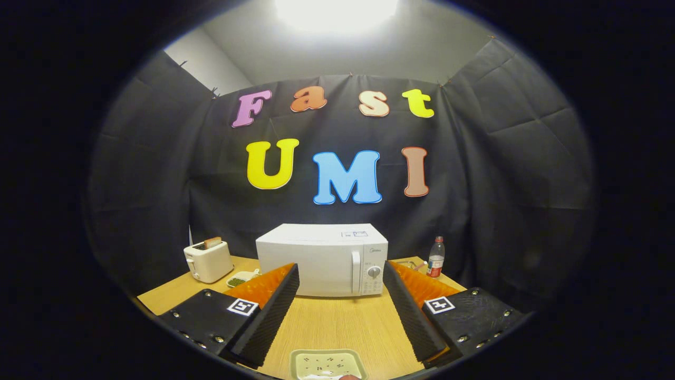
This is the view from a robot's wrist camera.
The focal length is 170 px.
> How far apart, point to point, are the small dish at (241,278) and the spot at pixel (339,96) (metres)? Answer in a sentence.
The distance separating the small dish at (241,278) and the spot at pixel (339,96) is roughly 1.205 metres.
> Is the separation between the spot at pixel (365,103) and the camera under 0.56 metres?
no
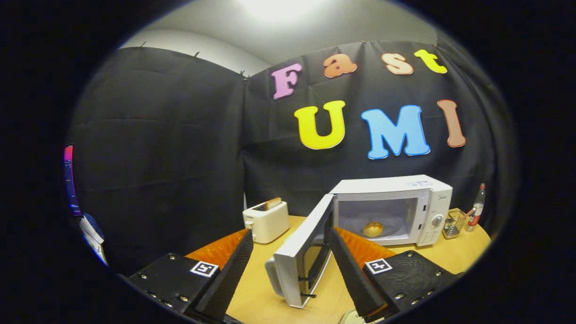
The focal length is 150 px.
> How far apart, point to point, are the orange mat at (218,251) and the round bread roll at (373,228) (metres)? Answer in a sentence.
The distance separating the orange mat at (218,251) and the round bread roll at (373,228) is roughly 0.502 metres.
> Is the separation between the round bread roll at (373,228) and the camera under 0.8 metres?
yes
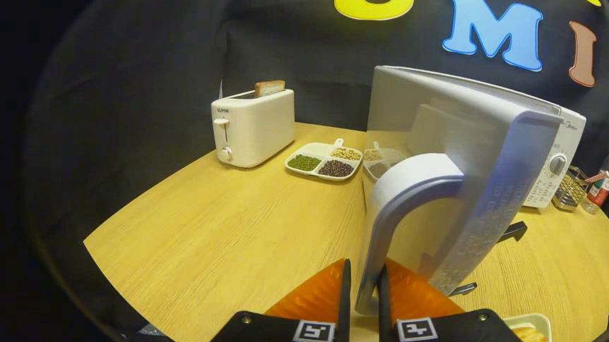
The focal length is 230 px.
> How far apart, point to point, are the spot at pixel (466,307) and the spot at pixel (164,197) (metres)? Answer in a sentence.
The distance separating the spot at pixel (466,307) and the spot at pixel (164,197) is roughly 0.546 metres.
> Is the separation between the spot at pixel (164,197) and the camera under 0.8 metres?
yes
